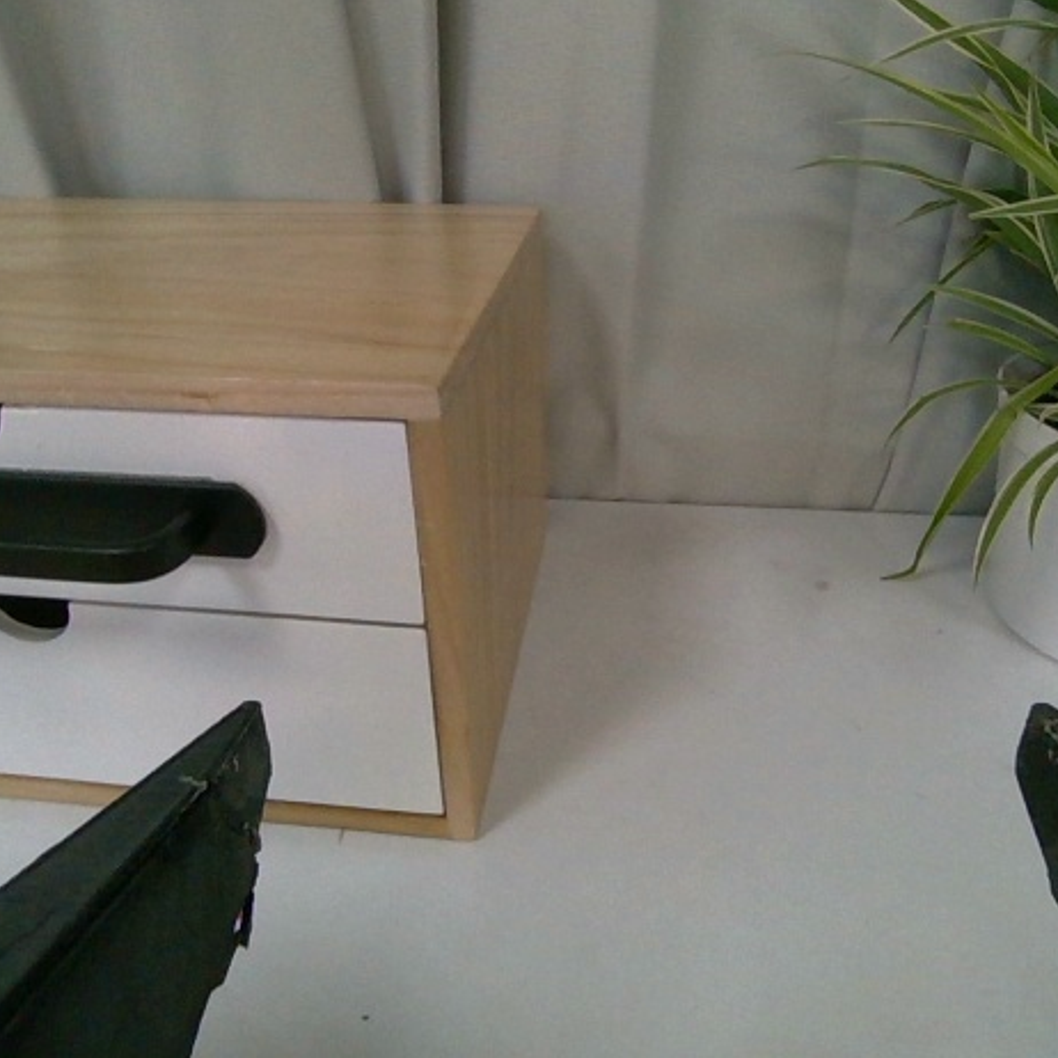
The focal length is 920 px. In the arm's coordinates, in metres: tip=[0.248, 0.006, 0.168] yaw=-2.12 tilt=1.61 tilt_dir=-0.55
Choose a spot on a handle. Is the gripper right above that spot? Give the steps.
Handle: pixel (24, 525)
Spot straight below the gripper: below the image
Offset right in the image ≈ -0.180 m
Offset up in the image ≈ 0.182 m
Image right, in the arm's axes = (cos(yaw), sin(yaw)) = (cos(-2.12), sin(-2.12)) = (-0.522, -0.853)
Image up, in the arm's axes = (-sin(yaw), cos(yaw)) = (0.853, -0.522)
Move = offset right · image right + offset up · image up = -0.180 · (-0.522, -0.853) + 0.182 · (0.853, -0.522) = (0.249, 0.059) m
Goal = tip + move = (0.248, 0.006) + (0.249, 0.059) = (0.497, 0.065) m
Length of the move = √(0.249² + 0.059²) = 0.256 m
Lined up (within 0.02 m)? 0.256 ≥ 0.02, so no
